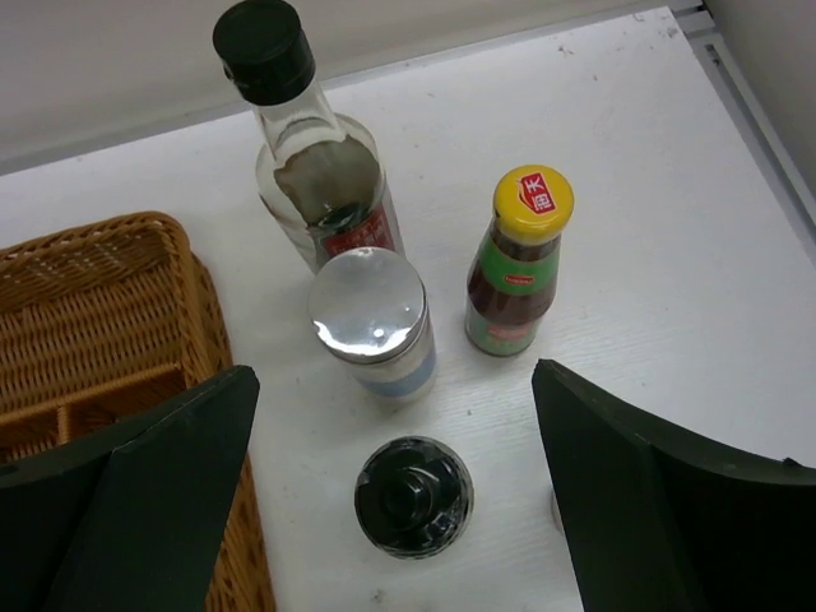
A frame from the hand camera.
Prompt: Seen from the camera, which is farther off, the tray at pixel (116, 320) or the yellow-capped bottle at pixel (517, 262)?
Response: The tray.

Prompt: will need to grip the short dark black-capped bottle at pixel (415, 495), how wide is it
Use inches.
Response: 2.4 in.

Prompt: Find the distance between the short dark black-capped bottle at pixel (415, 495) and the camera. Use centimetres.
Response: 23.4 cm.

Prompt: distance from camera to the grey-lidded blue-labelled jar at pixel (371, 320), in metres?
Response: 0.235 m.

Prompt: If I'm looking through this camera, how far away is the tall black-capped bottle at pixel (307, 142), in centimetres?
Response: 20.8 cm.

